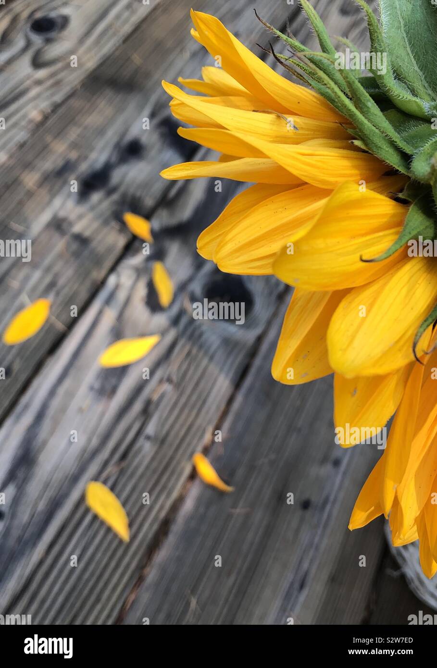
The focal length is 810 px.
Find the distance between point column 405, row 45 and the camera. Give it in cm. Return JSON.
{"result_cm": 31.3}
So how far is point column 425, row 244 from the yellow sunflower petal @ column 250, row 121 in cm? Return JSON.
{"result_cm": 8.0}
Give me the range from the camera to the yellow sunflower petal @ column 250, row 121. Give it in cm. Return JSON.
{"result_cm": 30.6}
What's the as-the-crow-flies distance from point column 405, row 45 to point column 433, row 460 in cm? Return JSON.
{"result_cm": 15.9}
